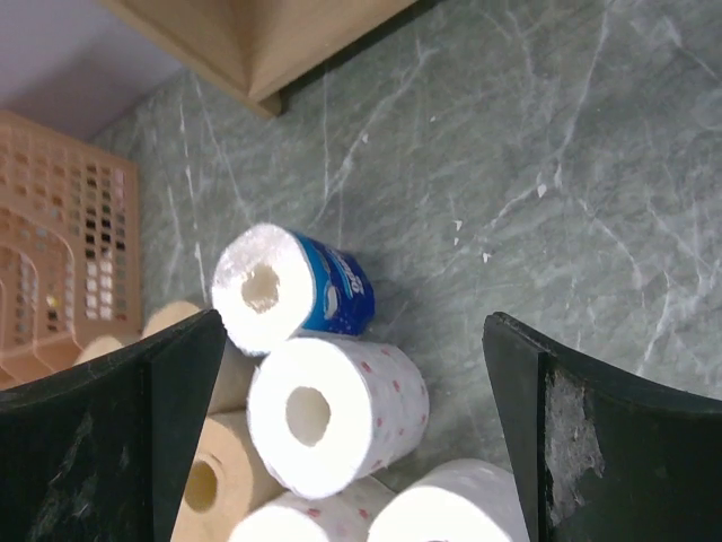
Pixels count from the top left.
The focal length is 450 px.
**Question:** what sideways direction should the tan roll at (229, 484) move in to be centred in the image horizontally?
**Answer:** right

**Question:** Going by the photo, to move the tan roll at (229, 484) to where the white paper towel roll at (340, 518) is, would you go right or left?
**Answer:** right

